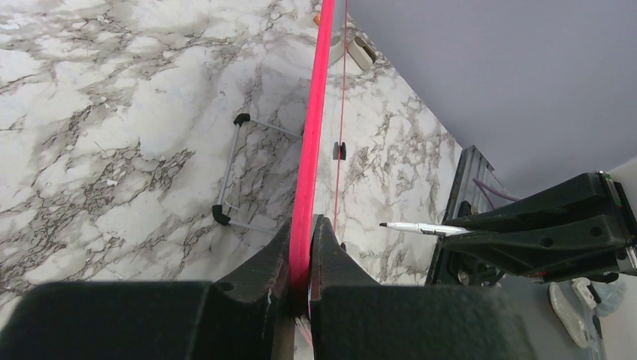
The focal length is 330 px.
Query: How far away does the spot at pixel x=550, y=85 sit from the point where this was shot? A rough figure will do.
Result: 69 centimetres
Query: Compare the spot at pixel x=562, y=37 with the spot at pixel x=357, y=310: which one is closer to the camera?
Result: the spot at pixel x=357, y=310
Query: What's farther from the viewpoint: the spot at pixel x=367, y=280 or the spot at pixel x=164, y=127?
Result: the spot at pixel x=164, y=127
Query: The spot at pixel x=436, y=98 is how far from the spot at pixel x=120, y=61? A rough figure will do.
Result: 68 centimetres
